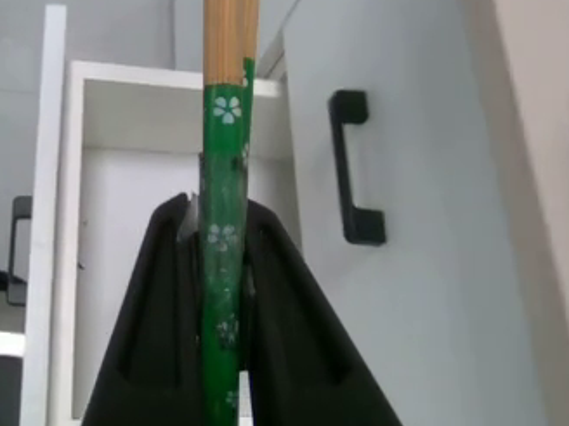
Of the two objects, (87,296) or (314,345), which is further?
(87,296)

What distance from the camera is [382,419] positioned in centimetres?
7.8

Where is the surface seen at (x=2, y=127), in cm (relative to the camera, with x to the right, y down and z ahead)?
(-49.0, -15.2, 91.5)

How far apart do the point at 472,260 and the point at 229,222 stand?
0.685ft

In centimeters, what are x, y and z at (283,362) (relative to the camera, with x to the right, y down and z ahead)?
(0.0, 2.2, 8.3)

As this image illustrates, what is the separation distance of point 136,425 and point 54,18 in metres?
0.456

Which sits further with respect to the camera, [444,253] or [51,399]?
[51,399]

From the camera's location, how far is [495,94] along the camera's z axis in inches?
9.97

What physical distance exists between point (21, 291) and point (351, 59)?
341 mm

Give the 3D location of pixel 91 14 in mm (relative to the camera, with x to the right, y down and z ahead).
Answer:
(-370, -382, 1040)

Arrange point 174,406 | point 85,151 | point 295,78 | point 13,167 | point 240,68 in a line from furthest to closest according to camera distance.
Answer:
point 13,167 → point 85,151 → point 295,78 → point 240,68 → point 174,406

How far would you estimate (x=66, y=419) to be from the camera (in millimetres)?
381

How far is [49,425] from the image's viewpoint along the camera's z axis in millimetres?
372

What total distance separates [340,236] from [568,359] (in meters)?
0.194

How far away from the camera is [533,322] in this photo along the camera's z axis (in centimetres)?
22.6

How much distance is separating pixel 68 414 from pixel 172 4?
0.908 meters

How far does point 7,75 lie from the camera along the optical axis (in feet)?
3.118

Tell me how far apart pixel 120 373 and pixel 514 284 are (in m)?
0.210

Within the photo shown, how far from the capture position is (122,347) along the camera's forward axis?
0.267 feet

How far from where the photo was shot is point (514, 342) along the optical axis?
0.251 m

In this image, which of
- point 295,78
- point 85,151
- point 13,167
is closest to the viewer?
point 295,78

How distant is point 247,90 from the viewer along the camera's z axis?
0.095m

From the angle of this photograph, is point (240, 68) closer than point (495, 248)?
Yes
